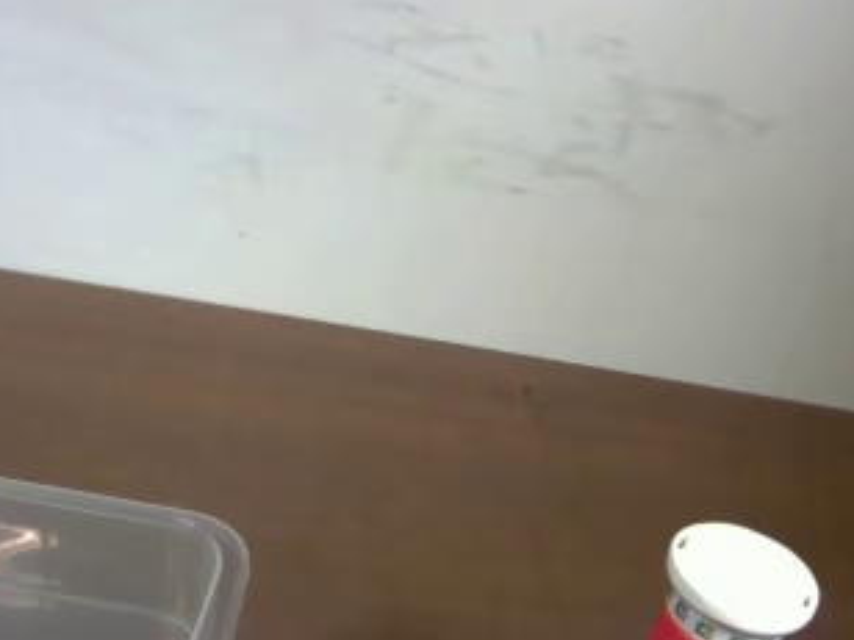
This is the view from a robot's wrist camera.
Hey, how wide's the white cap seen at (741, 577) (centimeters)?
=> 3.3 cm.
